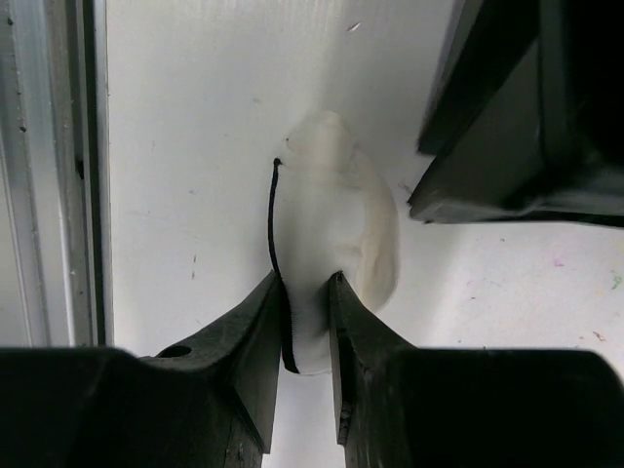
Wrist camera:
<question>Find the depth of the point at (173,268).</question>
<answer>The depth at the point at (173,268) is 15.8 cm.</answer>
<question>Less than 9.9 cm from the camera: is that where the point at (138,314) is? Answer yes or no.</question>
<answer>No.</answer>
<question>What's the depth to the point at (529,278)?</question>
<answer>The camera is separated from the point at (529,278) by 16.5 cm.</answer>
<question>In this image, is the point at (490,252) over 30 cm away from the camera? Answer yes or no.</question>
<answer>No.</answer>
